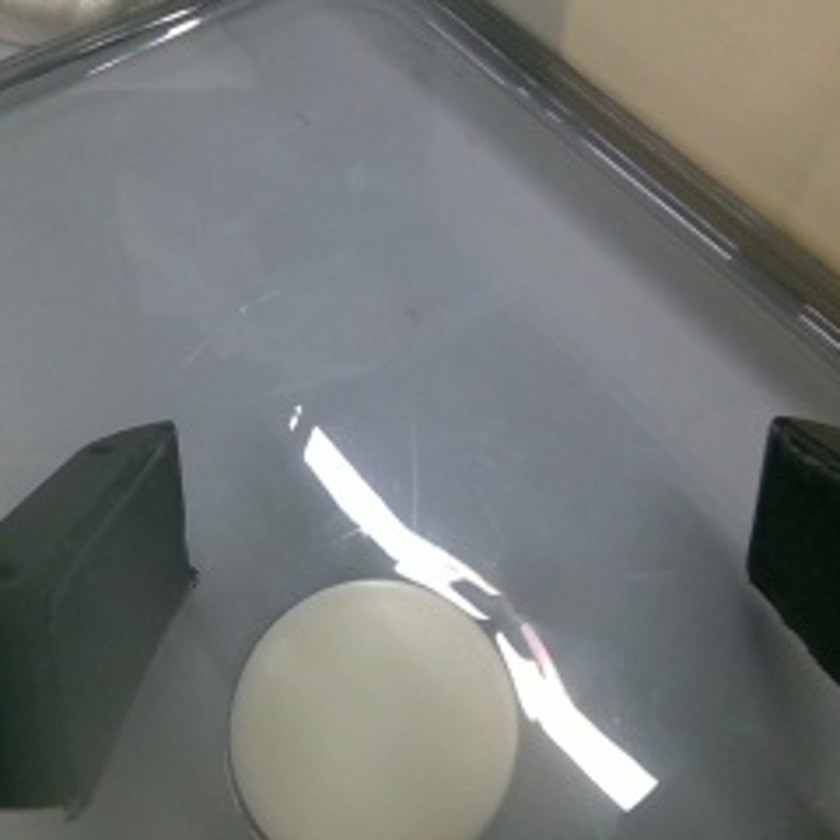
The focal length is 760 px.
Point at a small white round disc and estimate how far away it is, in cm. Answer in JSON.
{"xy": [372, 705], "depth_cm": 9.5}
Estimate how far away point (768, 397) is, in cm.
12.1
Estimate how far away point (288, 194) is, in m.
0.14
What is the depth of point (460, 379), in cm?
12.3
